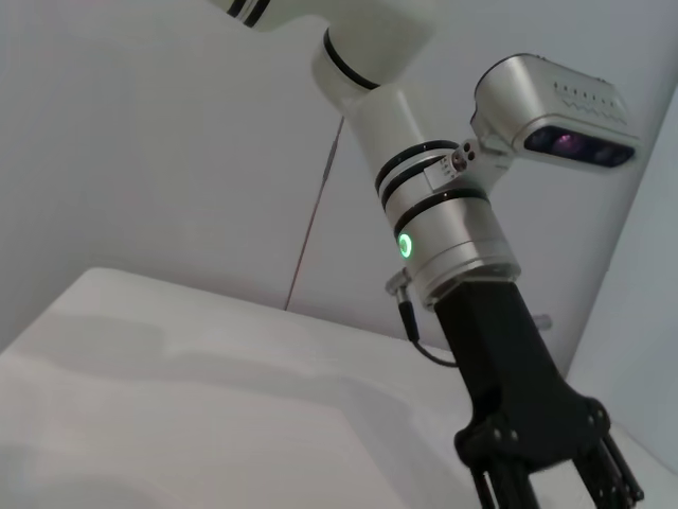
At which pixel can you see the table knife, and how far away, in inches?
I can't spot any table knife.

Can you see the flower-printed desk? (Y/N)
N

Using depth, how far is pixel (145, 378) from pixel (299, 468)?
5.5 inches

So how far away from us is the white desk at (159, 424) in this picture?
16.6 inches

